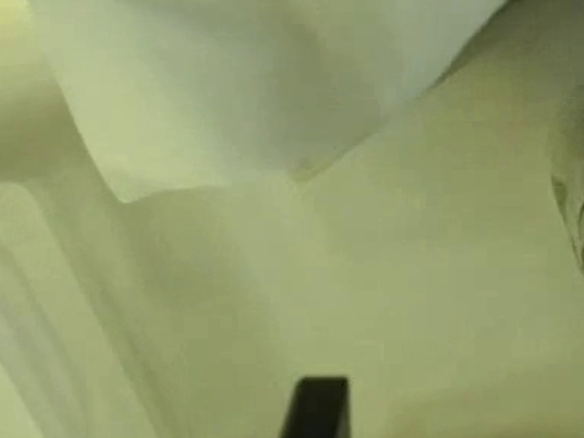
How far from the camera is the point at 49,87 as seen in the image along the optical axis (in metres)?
0.334

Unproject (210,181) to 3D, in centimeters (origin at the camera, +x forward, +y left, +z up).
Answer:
(24.5, 1.7, 0.8)

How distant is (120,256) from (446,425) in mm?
123

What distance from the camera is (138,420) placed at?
37.2 cm

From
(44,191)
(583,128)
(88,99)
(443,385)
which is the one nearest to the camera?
(88,99)

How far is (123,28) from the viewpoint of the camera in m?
0.237

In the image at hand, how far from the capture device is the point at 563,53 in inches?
12.87

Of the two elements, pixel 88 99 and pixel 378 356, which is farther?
pixel 378 356

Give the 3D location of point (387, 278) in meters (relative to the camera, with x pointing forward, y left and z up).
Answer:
(0.354, -0.031, -0.019)

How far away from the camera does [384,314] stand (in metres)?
0.358

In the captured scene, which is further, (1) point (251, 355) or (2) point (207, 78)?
(1) point (251, 355)

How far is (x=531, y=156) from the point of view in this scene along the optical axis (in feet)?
1.113

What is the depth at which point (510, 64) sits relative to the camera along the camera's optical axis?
0.328 meters

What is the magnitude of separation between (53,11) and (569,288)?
0.194 meters

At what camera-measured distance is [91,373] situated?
0.364m

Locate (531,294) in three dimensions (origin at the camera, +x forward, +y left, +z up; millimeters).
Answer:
(357, -78, -25)

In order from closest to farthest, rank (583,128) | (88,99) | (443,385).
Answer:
(88,99) → (583,128) → (443,385)

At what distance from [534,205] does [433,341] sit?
2.23 inches

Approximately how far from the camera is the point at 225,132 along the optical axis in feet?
0.793

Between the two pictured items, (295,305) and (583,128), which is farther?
(295,305)

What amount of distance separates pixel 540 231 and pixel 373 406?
8.2 cm

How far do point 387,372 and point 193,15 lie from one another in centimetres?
16.5
